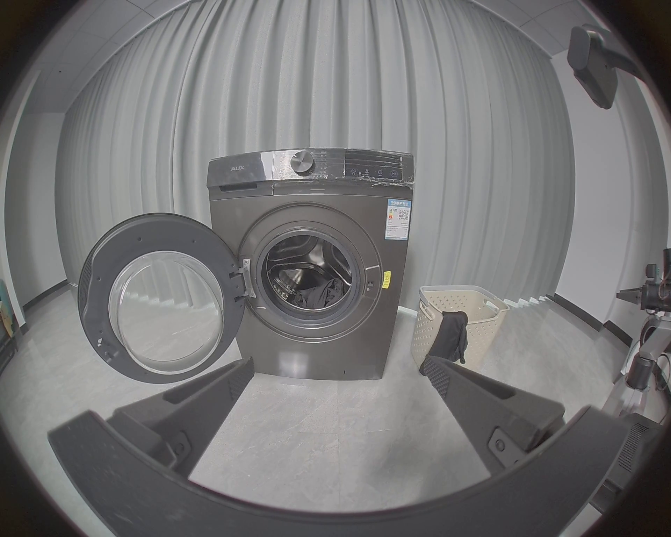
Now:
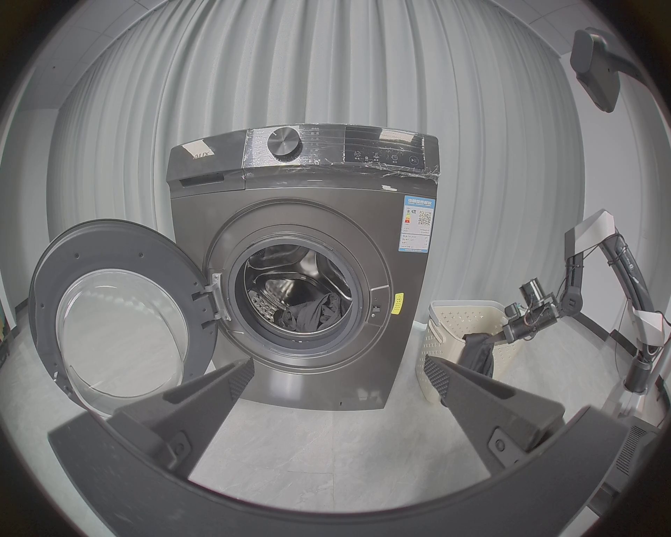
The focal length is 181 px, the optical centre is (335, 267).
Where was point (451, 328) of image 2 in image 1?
[439, 308]
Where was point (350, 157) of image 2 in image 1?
[348, 172]
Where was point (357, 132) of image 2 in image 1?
[353, 154]
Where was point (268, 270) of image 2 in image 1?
[282, 261]
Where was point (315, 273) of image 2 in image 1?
[321, 263]
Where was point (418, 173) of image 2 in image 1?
[397, 182]
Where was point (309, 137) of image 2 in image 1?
[319, 158]
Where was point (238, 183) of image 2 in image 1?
[267, 190]
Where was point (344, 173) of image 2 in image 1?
[345, 184]
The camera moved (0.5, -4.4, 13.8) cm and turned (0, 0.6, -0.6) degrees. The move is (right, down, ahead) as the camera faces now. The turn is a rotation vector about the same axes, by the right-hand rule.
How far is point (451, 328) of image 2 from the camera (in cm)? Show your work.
Same point in image 1: (439, 308)
Lens distortion: too large to triangulate
Depth by eye ≈ 70.9 cm
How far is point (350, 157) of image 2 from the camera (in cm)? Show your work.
Same point in image 1: (348, 172)
Lens distortion: too large to triangulate
Depth by eye ≈ 29.2 cm
